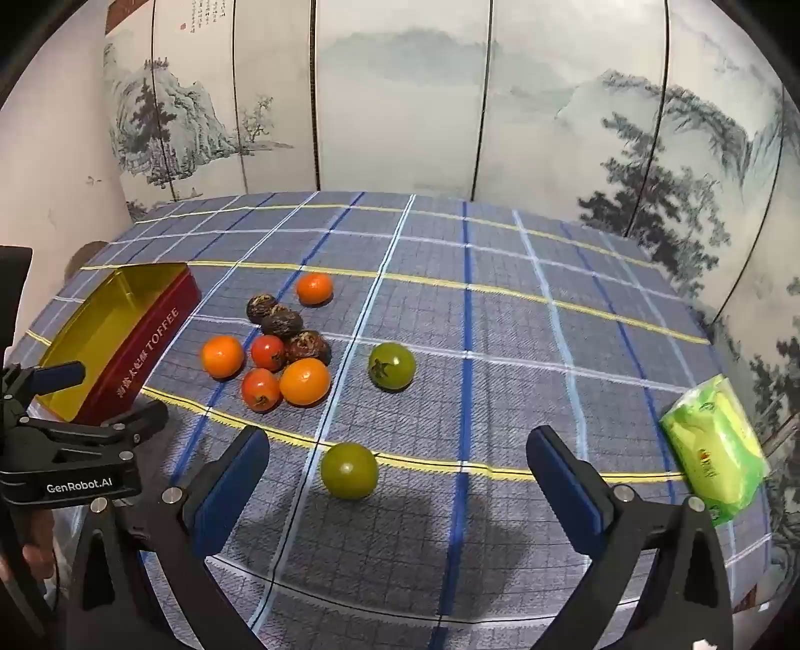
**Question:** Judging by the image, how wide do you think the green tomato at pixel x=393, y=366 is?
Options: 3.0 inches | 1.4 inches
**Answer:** 1.4 inches

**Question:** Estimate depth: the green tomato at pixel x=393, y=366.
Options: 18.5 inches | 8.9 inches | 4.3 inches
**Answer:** 8.9 inches

